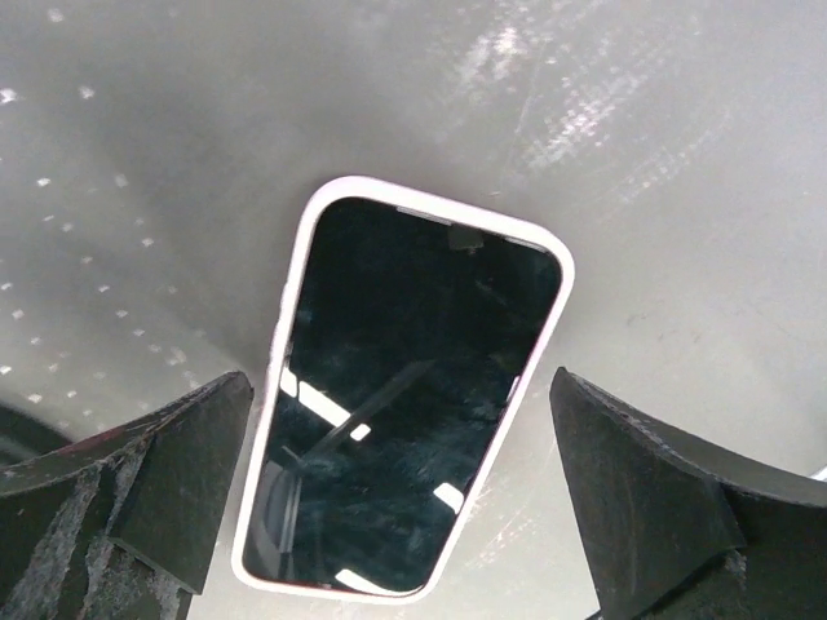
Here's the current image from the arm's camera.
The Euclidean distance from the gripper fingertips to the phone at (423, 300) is 0.025 m.
